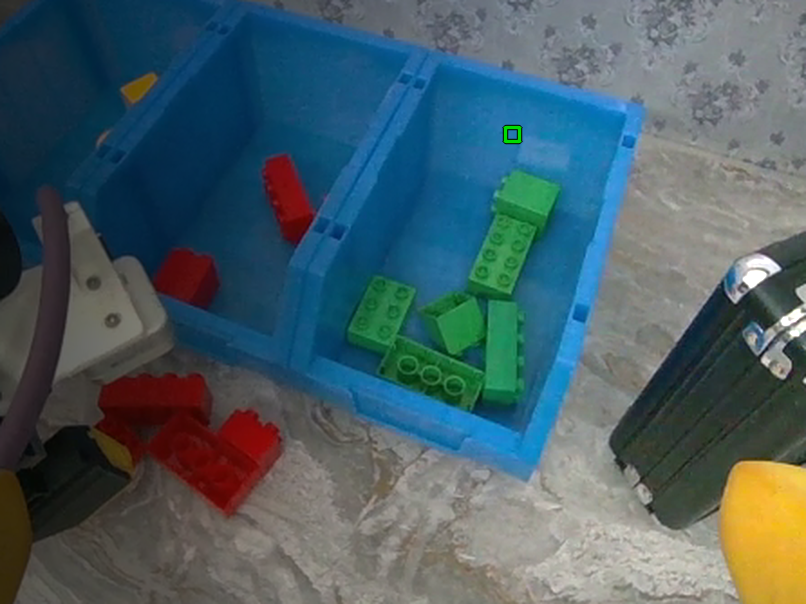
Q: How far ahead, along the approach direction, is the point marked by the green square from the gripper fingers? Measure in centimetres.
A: Roughly 42.1 centimeters.
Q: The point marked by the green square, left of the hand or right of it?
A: Right.
